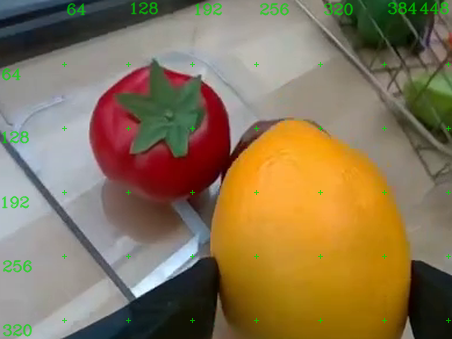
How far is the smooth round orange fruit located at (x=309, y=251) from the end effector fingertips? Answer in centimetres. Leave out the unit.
2.3
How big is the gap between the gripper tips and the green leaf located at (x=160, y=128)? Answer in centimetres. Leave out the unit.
10.6
